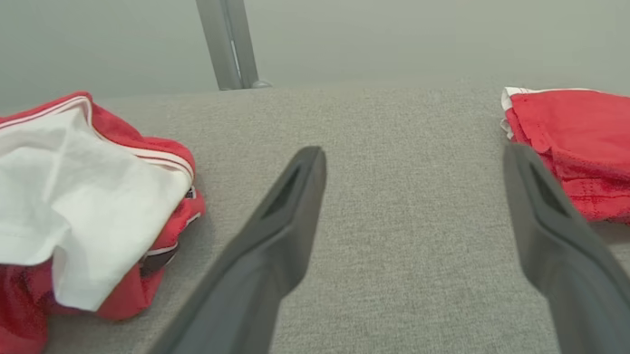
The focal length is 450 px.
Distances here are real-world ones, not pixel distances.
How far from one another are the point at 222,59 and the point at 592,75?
65.0 cm

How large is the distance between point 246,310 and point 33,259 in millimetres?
159

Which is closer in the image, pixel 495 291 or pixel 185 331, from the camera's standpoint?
pixel 185 331

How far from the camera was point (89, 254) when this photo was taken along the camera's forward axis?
22.0 cm

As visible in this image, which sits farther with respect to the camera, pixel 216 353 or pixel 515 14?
pixel 515 14

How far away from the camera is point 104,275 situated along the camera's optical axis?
218 millimetres

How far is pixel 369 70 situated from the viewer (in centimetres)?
74.2

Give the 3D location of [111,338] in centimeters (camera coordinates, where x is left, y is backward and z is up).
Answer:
(9.7, -24.6, -7.7)

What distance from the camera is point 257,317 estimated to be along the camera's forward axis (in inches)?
2.96

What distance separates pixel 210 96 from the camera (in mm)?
459

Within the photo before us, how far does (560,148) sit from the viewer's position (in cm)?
25.1

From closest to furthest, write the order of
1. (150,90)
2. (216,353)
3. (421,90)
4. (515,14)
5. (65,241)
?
(216,353), (65,241), (421,90), (515,14), (150,90)

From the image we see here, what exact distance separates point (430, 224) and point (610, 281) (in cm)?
21.3

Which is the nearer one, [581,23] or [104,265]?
[104,265]

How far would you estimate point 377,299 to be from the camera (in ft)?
0.790

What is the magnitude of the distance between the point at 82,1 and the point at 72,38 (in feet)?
0.209

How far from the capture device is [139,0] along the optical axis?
27.65 inches

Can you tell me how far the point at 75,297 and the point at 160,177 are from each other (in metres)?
0.074

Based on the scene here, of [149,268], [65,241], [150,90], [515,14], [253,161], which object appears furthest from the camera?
[150,90]

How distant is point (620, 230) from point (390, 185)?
15.2cm

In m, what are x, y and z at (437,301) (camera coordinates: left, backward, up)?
(-0.064, -0.234, -0.065)

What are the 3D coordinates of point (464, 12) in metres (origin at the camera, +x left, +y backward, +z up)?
(-0.243, -0.678, 0.270)

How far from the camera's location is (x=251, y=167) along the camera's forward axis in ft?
1.124
